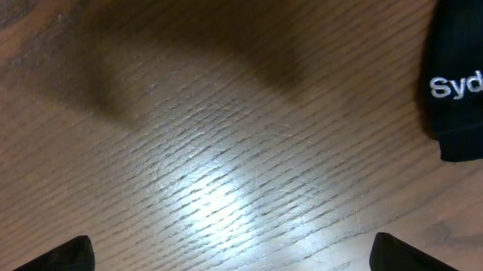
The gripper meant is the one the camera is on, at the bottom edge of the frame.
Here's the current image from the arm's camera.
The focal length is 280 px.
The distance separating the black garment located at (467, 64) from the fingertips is 13 cm.
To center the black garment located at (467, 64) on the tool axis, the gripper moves 10 cm right and 6 cm up.
